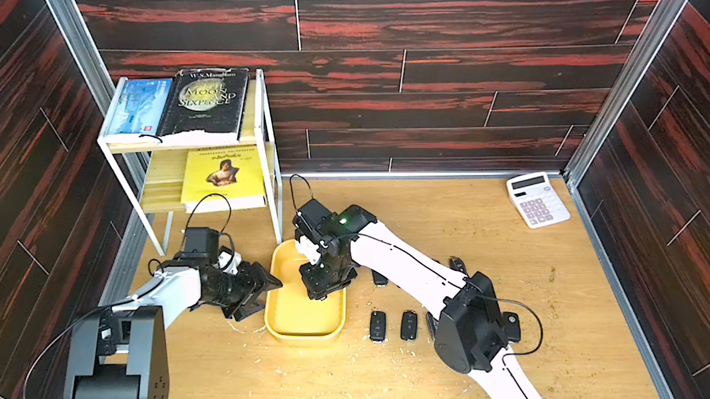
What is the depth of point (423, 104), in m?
1.080
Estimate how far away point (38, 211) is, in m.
0.827
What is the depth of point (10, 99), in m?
0.756
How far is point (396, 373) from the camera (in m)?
0.892
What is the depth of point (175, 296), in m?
0.610
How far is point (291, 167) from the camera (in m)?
1.253
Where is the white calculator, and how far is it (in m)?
(536, 195), 1.160 m
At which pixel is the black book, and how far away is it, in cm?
(199, 99), 88.0 cm
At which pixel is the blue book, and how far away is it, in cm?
(141, 109), 87.0 cm
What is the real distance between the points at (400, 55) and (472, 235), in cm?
46.4
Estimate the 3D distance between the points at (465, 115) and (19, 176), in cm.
94.0
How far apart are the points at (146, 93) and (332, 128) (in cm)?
44.1
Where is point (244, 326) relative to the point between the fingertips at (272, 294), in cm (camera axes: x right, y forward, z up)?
-6.3, 1.9, -7.1
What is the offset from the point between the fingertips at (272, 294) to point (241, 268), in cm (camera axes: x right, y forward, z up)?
-5.0, -7.0, 6.3
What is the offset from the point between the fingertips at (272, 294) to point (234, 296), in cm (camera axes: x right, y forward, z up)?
-5.3, -10.9, 1.4
